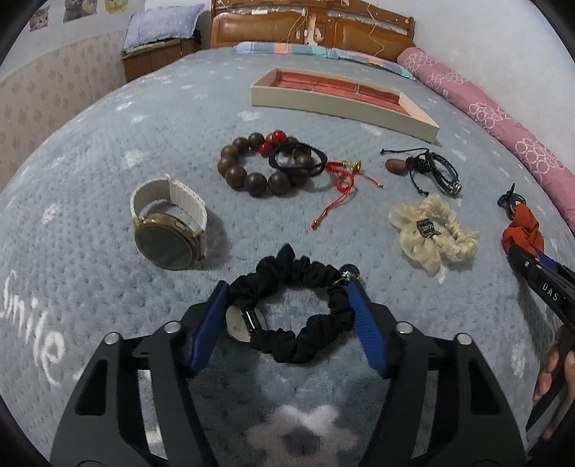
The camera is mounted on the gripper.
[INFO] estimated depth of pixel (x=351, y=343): 10.7 centimeters
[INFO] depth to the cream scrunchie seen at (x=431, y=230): 15.2 centimeters
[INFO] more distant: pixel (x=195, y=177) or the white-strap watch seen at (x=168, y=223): Pixel (x=195, y=177)
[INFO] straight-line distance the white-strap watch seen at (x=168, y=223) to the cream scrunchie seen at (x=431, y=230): 18.7 centimeters
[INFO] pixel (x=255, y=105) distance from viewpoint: 32.5 centimeters
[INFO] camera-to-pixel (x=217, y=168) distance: 19.5 centimeters
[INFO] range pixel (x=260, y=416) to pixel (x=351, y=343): 6.2 centimeters
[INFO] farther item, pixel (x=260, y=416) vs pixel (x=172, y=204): Pixel (x=172, y=204)
